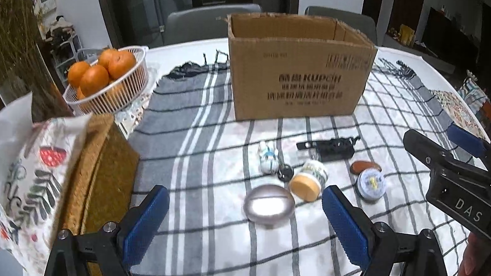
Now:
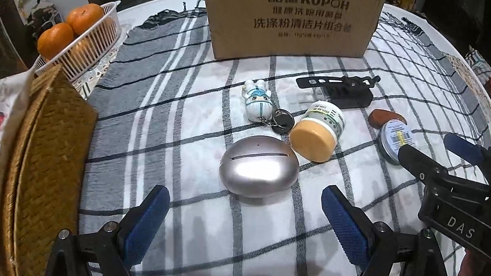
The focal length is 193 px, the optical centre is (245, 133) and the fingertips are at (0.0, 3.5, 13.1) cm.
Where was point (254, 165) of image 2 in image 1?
[265, 202]
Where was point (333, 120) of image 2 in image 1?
[319, 174]
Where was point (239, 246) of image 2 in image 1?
[254, 255]
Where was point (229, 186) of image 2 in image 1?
[249, 216]
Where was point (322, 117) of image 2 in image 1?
[312, 172]
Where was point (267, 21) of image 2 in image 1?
[277, 94]
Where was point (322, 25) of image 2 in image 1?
[319, 95]
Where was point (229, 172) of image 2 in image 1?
[249, 207]
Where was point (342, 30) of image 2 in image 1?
[334, 97]
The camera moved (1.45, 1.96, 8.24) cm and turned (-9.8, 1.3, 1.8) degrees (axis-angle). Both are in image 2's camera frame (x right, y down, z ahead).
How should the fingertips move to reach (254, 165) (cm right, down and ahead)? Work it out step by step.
Match in image 1: (265, 202)
Lens distortion: small
With the camera's turn undone = (265, 202) rotated by (9.8, -1.3, -1.8) degrees = (261, 166)
Shift in x = 261 − 254 = 7 px, too small to triangulate
Depth by eye ≈ 14.0 cm
Right of the camera = (x − centre x) × depth ÷ focal length = (254 − 245) × 14.0 ÷ 193 = 0.7 cm
Down from the camera = (y − centre y) × depth ÷ focal length = (165 − 133) × 14.0 ÷ 193 = 2.3 cm
From the fingertips = (right, down, depth) − fingertips = (0.7, 2.3, 14.0) − (0.0, 3.5, 13.1) = (0.7, -1.2, 0.9) cm
Between the fingers? maybe
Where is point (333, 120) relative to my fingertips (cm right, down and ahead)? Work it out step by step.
Match in image 1: (319, 174)
Lens distortion: small
With the camera's turn undone = (319, 174) rotated by (9.8, -1.3, -1.8) degrees = (313, 138)
Shift in x = 313 − 333 = -20 px
Pixels from centre = 313 − 245 = 68 px
Depth = (focal length × move right − pixels from centre × move ahead) ÷ shift = (193 × 1.45 − 68 × 8.24) ÷ (-20) = (279.85 − 560.32) ÷ (-20) = -280.47 ÷ (-20) = 14.0 cm
Right of the camera ≈ 6.9 cm
Down from the camera ≈ -1.0 cm
From the fingertips = (right, down, depth) − fingertips = (6.9, -1.0, 14.0) − (0.0, 3.5, 13.1) = (6.9, -4.5, 0.9) cm
Between the fingers? no
